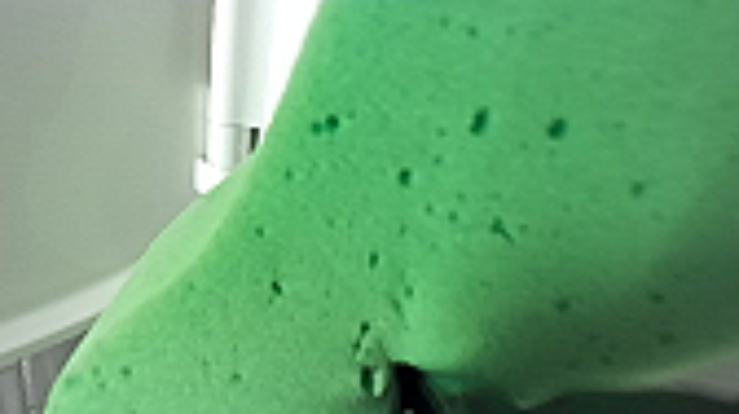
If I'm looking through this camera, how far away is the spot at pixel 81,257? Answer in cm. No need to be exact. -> 18 centimeters.
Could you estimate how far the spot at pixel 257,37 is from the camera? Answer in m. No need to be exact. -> 0.17 meters.
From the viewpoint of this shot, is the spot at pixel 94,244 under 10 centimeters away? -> No.
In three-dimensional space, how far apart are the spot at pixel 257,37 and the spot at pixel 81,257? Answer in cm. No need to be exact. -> 13 centimeters.
